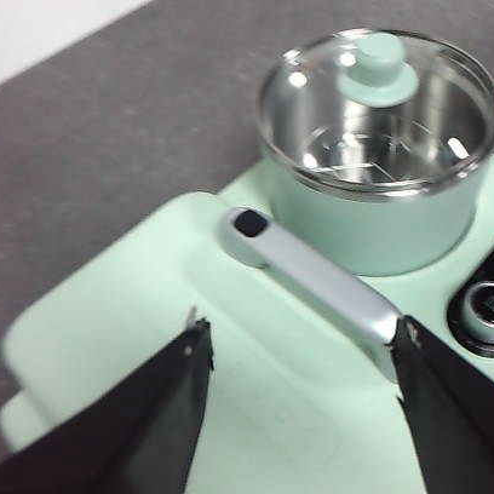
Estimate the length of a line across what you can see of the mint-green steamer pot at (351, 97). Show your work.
Physical span ≈ 17.5 cm
Edge pixels: (385, 274), (429, 38)
Span in the image = √((429 - 385)² + (274 - 38)²) = 240 px
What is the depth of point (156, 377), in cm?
9.4
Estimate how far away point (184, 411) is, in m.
0.102
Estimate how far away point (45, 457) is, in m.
0.074
